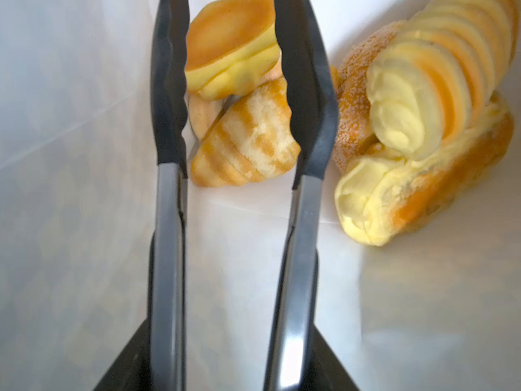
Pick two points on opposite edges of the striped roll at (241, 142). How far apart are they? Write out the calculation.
Physical size ≈ 6.7 cm
Opposite edges: (233, 103), (250, 182)
Apparent size = √((250 - 233)² + (182 - 103)²) = 81 px
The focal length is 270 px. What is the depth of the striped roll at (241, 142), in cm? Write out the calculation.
Distance = focal length · physical size / apparent size = 270 · 6.7 / 81 = 22.3 cm
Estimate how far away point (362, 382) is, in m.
0.159
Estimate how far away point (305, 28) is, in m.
0.097
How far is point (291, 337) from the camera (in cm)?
7.3
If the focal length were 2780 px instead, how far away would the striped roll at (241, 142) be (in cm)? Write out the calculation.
Distance = focal length · physical size / apparent size = 2780 · 6.7 / 81 = 230.0 cm
